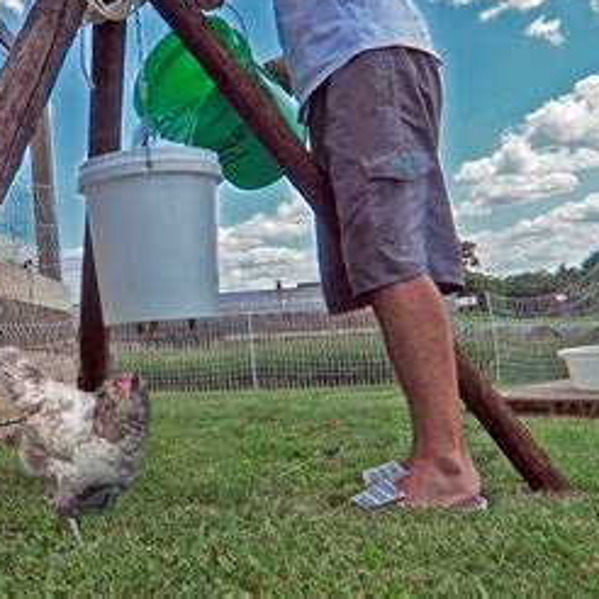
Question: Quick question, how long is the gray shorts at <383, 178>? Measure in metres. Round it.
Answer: Roughly 0.48 metres.

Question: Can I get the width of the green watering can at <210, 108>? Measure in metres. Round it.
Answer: Roughly 0.27 metres.

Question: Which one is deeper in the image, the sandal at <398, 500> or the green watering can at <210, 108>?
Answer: The green watering can.

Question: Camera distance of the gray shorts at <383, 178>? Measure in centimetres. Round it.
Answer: Roughly 258 centimetres.

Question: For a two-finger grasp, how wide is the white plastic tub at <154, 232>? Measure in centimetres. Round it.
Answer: Roughly 27 centimetres.

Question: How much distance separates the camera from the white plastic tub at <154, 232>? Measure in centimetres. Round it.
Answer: Roughly 282 centimetres.

